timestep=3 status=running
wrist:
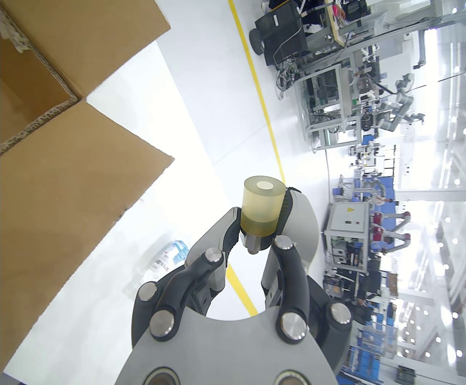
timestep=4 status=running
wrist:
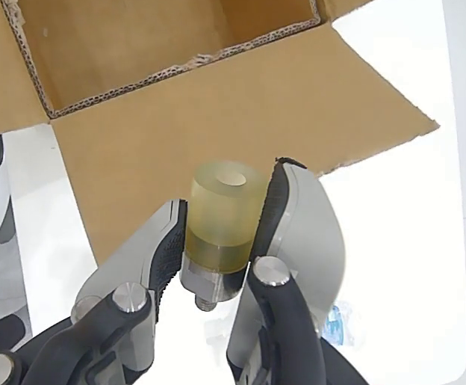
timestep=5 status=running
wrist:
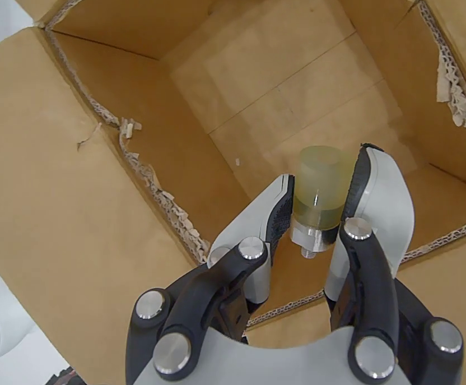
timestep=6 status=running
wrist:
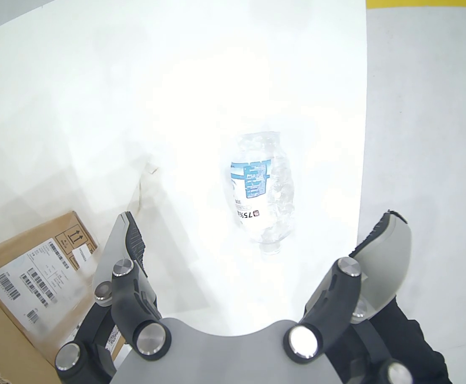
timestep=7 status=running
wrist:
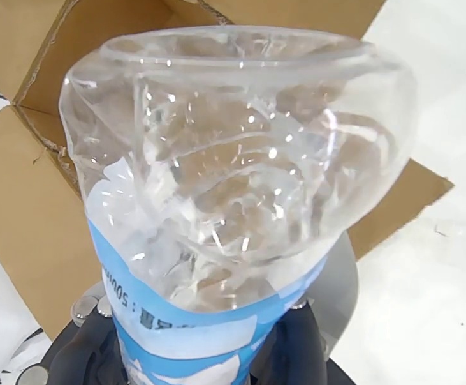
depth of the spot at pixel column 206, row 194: 6.4 centimeters
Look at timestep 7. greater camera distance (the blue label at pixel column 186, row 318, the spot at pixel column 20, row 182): the spot at pixel column 20, row 182
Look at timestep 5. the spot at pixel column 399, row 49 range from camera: 18.7 centimeters
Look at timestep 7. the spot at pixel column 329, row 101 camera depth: 6.8 centimeters
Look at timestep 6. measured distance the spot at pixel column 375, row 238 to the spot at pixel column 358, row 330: 3.6 centimeters
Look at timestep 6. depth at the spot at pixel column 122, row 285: 8.0 centimeters
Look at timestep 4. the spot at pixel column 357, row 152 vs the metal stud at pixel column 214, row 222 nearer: the metal stud at pixel column 214, row 222
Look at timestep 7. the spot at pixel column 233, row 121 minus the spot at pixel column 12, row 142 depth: -28.1 centimeters
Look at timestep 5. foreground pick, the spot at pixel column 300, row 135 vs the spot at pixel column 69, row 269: the spot at pixel column 69, row 269
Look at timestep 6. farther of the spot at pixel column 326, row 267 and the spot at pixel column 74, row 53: the spot at pixel column 326, row 267
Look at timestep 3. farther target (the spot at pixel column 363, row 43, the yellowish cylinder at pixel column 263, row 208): the spot at pixel column 363, row 43
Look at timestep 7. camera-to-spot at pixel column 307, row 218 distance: 7.0 centimeters
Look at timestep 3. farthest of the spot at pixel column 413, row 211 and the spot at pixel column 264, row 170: the spot at pixel column 413, row 211
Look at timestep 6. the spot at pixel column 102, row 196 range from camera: 32.3 centimeters
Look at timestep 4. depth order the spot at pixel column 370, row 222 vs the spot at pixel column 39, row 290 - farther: the spot at pixel column 370, row 222
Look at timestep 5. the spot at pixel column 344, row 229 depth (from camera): 7.9 centimeters
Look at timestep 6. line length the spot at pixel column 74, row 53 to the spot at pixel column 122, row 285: 33.9 centimeters
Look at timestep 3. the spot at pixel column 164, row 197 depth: 43.2 centimeters
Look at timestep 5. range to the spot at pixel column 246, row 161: 35.1 centimeters
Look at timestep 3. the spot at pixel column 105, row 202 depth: 15.5 centimeters
